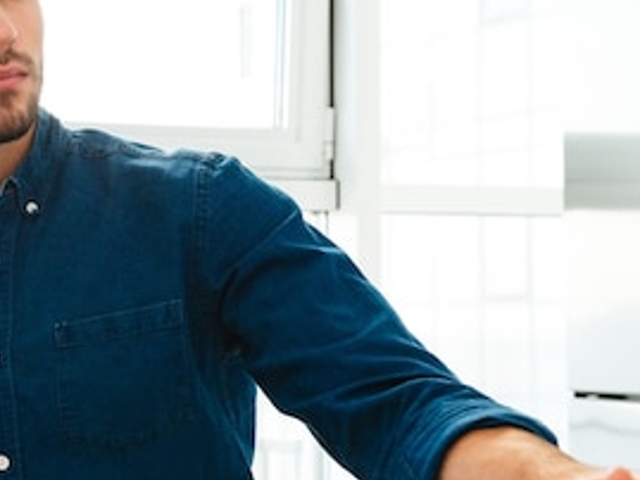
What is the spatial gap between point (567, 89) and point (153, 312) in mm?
1551

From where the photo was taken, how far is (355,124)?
336 centimetres

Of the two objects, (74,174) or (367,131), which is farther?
(367,131)

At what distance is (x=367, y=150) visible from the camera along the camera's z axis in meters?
3.36

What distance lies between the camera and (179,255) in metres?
1.74

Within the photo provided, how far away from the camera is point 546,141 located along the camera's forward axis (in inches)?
141

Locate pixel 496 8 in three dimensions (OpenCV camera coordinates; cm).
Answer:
(35, -47, 359)

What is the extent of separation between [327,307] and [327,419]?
0.13 meters

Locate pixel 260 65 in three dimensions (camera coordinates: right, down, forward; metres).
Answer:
(-0.12, -0.34, 3.43)

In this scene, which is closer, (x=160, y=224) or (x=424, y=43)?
(x=160, y=224)

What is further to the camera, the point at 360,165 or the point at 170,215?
the point at 360,165

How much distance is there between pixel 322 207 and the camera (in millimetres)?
3374

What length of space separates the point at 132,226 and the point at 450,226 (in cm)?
187

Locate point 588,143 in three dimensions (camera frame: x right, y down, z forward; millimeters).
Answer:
(453, -163, 3026)

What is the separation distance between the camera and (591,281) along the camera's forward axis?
299 centimetres

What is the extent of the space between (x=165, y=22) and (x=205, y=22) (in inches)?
3.9

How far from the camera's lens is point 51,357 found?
5.40 ft

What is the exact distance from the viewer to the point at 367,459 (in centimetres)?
144

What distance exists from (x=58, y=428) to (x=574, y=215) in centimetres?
157

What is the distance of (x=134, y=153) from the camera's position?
1.85 m

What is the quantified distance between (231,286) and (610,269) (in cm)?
134
